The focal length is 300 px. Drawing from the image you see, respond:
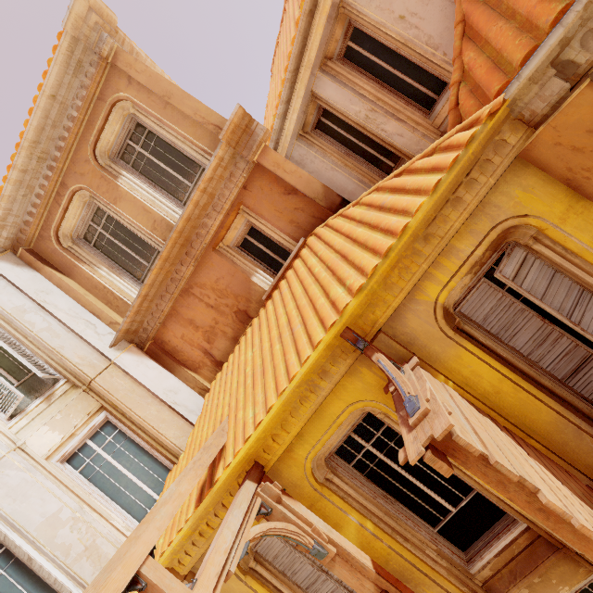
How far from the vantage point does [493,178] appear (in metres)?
3.36

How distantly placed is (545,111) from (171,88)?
21.2ft

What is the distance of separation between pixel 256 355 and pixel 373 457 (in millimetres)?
2513

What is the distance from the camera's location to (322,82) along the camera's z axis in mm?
6723

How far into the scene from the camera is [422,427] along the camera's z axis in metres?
2.57

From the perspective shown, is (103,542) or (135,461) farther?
(135,461)

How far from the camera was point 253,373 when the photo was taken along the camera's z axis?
192 inches

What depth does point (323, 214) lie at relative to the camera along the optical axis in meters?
6.07

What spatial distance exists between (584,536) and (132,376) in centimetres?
730

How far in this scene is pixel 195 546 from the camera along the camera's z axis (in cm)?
481

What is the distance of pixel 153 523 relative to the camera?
9.70 feet

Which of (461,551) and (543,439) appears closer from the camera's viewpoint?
(543,439)

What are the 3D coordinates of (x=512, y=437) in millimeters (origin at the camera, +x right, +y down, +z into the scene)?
(2513, 1641, 3443)

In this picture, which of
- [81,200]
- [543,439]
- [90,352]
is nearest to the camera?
[543,439]

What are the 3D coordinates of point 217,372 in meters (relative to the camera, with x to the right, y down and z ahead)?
(-1.87, 1.81, 7.01)

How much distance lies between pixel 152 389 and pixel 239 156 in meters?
5.36

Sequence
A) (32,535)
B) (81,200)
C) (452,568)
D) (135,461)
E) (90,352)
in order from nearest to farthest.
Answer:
1. (452,568)
2. (32,535)
3. (135,461)
4. (90,352)
5. (81,200)

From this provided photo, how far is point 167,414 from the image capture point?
255 inches

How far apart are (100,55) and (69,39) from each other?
52cm

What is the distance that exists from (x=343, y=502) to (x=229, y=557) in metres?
1.95

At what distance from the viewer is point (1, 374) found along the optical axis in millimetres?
6324

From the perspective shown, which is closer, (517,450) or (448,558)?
(517,450)

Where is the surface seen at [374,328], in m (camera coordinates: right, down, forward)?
(1.01, 0.41, 3.82)
